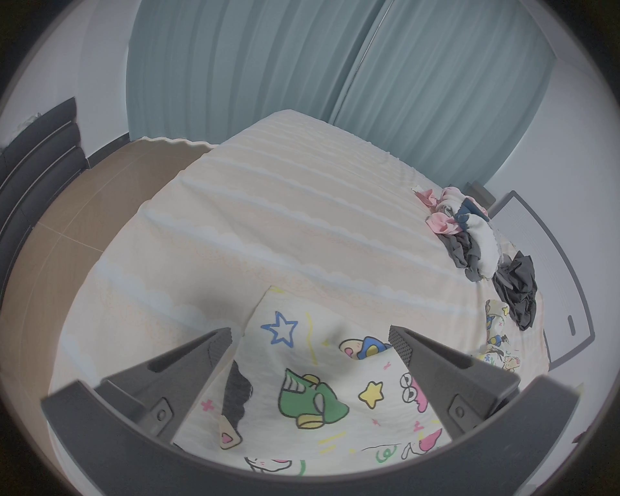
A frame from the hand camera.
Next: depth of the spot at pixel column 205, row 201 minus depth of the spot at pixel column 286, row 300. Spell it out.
Four centimetres.
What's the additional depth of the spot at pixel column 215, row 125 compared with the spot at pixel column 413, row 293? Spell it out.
Seventy-eight centimetres.
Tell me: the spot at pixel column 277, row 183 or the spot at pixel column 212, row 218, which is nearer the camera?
The spot at pixel column 212, row 218.
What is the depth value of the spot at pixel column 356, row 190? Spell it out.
Thirty-three centimetres.
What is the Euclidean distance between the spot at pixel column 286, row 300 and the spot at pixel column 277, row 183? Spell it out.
Eighteen centimetres.
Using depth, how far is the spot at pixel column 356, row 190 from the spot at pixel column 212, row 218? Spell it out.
Twenty-seven centimetres.
